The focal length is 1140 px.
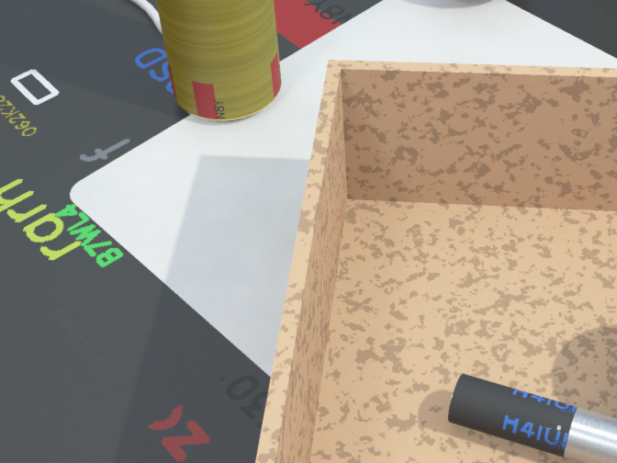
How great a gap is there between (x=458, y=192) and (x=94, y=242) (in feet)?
0.522

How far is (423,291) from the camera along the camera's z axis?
45.9cm

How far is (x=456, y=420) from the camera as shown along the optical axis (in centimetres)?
40.5

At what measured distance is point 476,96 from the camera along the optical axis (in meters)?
0.449

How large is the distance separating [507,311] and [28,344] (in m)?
0.191

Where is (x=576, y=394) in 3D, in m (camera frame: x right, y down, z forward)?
(0.099, 0.060, 0.420)

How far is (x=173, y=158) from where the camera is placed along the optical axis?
0.529 metres

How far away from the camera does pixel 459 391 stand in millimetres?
403

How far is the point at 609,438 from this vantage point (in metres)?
0.386

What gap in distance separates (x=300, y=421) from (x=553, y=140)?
0.165 meters

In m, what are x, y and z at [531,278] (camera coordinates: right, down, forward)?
(0.090, 0.019, 0.461)

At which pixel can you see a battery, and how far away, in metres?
[543, 423], 0.393 metres

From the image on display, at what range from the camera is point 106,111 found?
1.824ft

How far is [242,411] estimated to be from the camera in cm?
42.8
